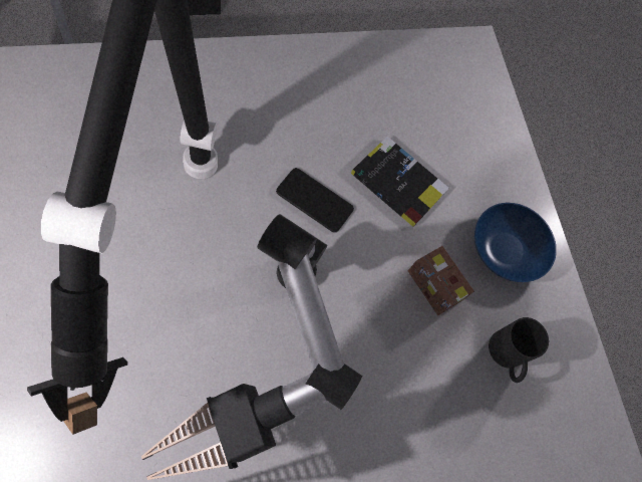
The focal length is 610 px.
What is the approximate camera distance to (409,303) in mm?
1201

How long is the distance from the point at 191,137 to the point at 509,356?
2.332ft

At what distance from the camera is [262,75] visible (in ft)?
4.434

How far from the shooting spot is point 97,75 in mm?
595

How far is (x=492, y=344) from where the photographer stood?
1.177m

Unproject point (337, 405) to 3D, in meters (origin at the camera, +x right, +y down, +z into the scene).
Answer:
(0.023, 0.227, 0.845)

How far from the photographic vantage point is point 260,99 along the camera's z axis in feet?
4.354

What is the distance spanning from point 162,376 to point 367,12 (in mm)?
1753

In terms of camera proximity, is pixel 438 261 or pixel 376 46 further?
pixel 376 46

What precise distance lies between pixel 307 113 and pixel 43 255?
0.606 meters

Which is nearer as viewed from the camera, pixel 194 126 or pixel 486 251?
pixel 194 126

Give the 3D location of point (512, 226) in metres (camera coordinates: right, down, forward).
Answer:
(0.405, -0.031, 1.294)

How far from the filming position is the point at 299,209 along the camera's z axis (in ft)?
4.066

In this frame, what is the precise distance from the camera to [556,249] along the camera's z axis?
124.6cm

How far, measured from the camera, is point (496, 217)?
128.5 cm

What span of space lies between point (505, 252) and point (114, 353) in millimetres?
792
